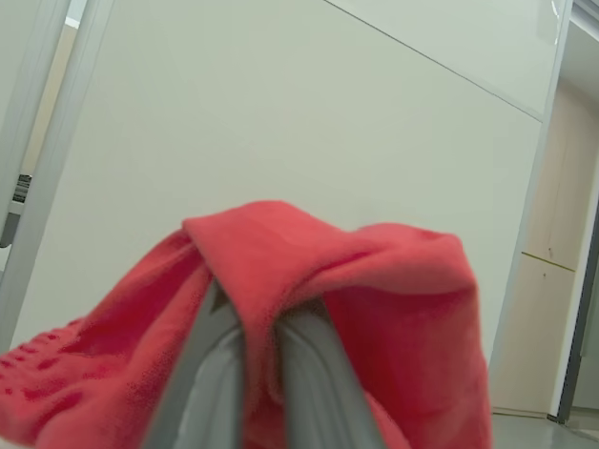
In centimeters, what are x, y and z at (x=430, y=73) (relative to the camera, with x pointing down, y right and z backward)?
(-30.9, 26.6, -97.3)

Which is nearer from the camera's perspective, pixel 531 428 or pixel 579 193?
pixel 531 428

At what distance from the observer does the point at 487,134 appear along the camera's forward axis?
1068 millimetres

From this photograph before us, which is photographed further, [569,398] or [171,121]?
[569,398]

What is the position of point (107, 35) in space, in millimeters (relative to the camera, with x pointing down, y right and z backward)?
(-281, -285, -652)

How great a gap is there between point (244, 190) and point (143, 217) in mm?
174

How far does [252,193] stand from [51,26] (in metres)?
0.392

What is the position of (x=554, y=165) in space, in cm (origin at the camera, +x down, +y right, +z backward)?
(-43.2, 182.7, -354.0)

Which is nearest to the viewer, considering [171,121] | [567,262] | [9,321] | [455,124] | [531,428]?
[9,321]

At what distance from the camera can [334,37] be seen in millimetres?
852

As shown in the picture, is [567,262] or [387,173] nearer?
[387,173]

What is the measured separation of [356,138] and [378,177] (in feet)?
0.295

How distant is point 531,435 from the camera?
10.282 ft

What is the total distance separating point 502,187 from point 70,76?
0.920m

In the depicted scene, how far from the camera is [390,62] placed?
920mm

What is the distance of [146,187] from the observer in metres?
0.697

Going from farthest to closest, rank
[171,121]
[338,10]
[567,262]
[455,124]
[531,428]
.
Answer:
[567,262]
[531,428]
[455,124]
[338,10]
[171,121]

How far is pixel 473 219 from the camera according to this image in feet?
3.463

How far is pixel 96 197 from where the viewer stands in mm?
661

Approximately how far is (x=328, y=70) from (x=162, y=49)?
307 mm

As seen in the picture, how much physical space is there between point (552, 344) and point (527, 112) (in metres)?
3.059

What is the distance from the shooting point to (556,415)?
3692 millimetres

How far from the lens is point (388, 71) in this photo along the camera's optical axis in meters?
0.919
